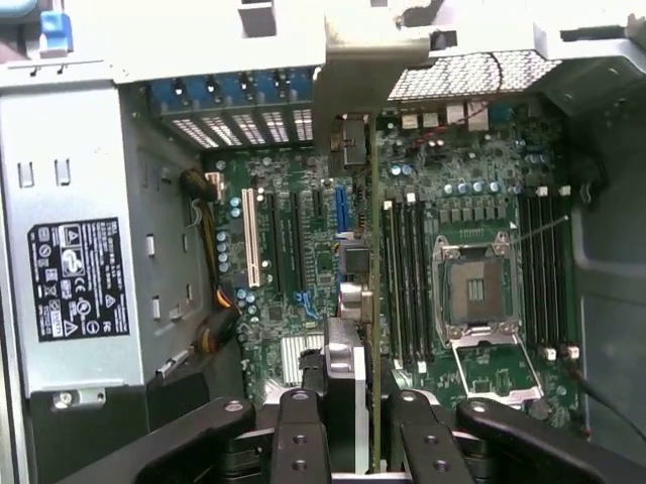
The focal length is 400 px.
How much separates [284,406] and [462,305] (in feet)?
0.955

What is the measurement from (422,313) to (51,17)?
0.418 metres

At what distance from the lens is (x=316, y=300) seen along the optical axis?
361 mm

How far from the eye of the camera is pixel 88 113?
0.213 metres

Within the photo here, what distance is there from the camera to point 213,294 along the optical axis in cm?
35.8

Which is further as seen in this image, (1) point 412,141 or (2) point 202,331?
(1) point 412,141

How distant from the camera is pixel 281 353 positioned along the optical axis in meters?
0.358

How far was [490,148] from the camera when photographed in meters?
0.359

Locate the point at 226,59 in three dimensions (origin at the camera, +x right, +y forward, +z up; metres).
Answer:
(-0.050, 0.207, 0.098)

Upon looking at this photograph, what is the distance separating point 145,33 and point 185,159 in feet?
0.512

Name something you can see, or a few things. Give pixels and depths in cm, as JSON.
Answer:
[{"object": "motherboard", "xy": [304, 232], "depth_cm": 36.0}]

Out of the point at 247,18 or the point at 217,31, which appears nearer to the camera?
the point at 247,18

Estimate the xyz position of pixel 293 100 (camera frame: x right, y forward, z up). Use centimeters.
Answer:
(-1.8, 25.1, 9.3)

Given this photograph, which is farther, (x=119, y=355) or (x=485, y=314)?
(x=485, y=314)

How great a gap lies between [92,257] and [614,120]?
1.215 feet

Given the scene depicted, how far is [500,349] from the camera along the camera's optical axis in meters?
0.362

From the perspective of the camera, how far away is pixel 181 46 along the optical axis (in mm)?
207

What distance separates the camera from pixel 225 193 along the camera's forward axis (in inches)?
14.13
